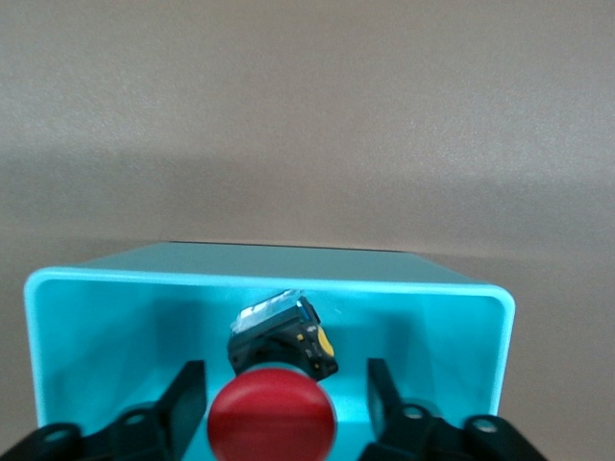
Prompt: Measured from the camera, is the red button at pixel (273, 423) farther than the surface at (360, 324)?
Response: no

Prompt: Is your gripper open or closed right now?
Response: Open.

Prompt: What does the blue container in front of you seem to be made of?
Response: Plastic, it seems.

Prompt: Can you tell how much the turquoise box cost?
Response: No, the photo can't show that.

